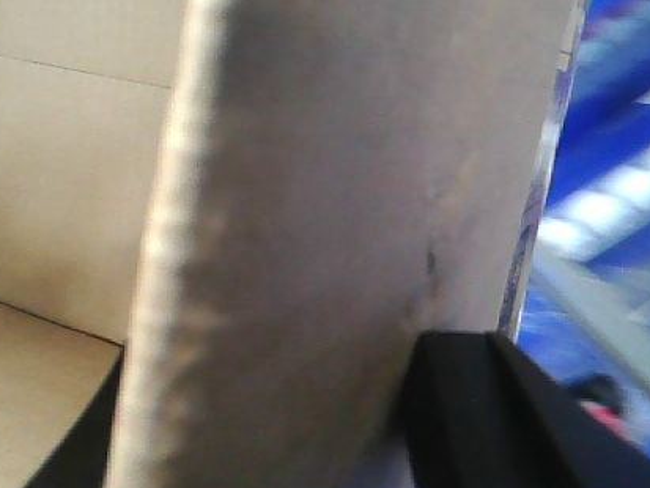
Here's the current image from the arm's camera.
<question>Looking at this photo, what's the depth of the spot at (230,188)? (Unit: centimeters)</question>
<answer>6.6 cm</answer>
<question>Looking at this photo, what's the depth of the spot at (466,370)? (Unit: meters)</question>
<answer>0.099 m</answer>
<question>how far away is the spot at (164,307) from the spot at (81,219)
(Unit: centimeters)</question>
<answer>32.0 cm</answer>
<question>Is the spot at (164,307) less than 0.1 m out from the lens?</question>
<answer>yes</answer>
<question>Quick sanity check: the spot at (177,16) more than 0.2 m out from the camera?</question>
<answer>yes</answer>
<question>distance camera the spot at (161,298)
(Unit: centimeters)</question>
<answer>6.5 cm</answer>
